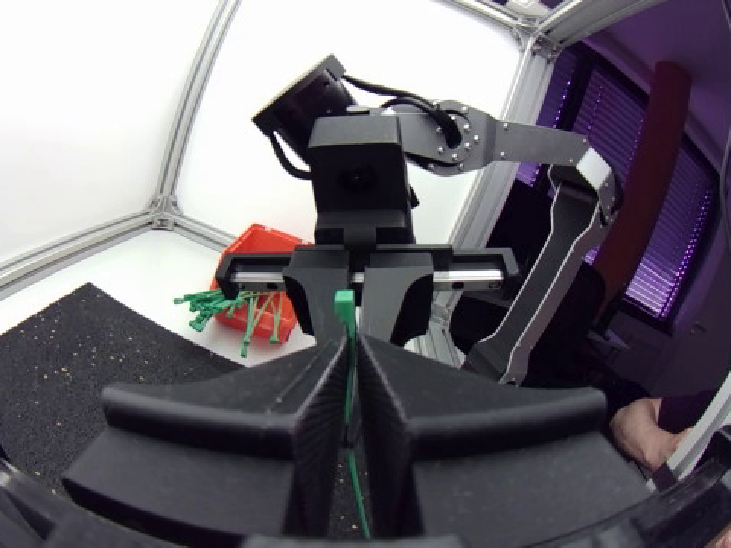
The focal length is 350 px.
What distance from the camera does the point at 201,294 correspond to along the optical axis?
43.4cm

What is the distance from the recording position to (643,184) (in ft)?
5.804

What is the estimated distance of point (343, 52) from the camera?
0.644 meters

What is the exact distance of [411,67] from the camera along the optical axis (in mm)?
651

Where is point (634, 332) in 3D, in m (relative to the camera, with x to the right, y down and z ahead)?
(2.411, 0.577, 2.385)

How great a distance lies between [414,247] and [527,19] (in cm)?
74.7

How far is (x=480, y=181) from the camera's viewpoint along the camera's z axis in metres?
0.699

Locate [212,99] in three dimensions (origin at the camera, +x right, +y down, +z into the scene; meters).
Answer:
(-0.362, -0.408, 0.684)

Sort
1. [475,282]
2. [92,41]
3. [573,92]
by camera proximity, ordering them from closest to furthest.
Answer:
[475,282] → [92,41] → [573,92]

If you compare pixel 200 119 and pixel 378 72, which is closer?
pixel 378 72

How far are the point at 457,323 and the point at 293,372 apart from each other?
1.347 m

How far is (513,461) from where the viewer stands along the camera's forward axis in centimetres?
3.9

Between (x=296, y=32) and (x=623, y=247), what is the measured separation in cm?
224.5

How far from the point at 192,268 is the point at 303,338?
0.279 metres

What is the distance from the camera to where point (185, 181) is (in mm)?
754

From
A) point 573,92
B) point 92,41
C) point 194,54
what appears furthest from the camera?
point 573,92

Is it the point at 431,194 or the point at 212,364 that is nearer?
the point at 212,364

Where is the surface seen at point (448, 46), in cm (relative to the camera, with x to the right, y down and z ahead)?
(19.0, -49.9, 62.9)

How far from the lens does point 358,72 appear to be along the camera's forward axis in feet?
2.163

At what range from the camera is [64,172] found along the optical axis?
0.406 meters

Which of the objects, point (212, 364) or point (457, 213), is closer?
point (212, 364)

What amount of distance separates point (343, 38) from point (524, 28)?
0.415 meters

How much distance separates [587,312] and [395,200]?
55.72 inches
